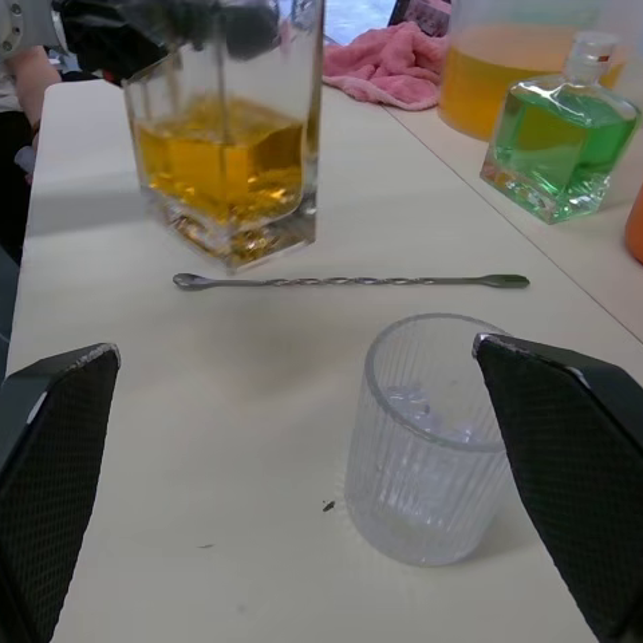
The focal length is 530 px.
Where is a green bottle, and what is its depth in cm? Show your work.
Location: (564, 130)
Edge pixels: (508, 95), (623, 149)
Span in pixels = sqrt((623 - 508)^2 + (149 - 95)^2) = 127 px
Actual span ≈ 9.7 cm
Depth = focal length * actual span / span in pixels = 530 * 9.7 / 127 = 40.5 cm
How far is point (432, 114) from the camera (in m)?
0.597
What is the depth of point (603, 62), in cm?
38.4
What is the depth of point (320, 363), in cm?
32.1
